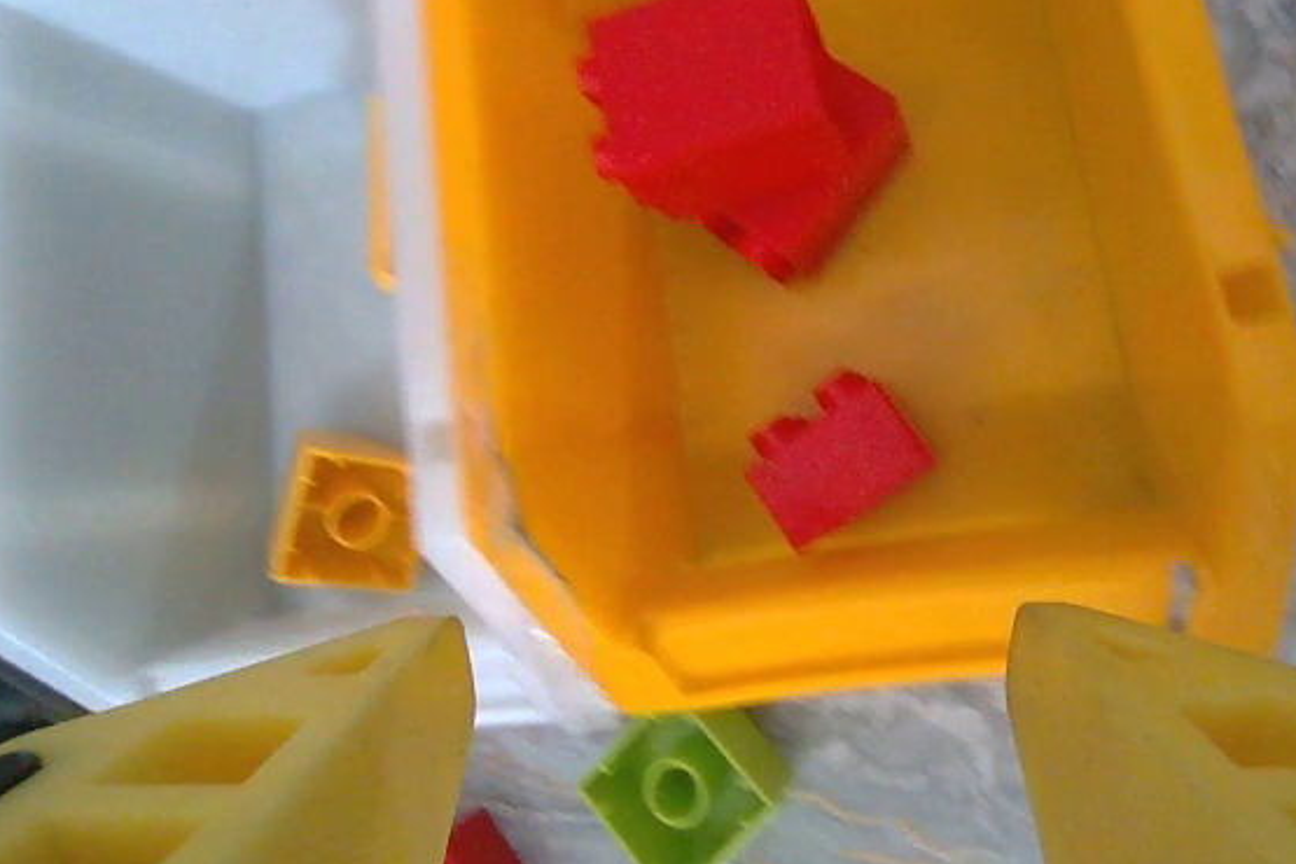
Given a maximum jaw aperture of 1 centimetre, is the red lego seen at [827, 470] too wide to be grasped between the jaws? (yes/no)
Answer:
Yes
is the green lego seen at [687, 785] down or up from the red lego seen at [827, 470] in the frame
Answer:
down
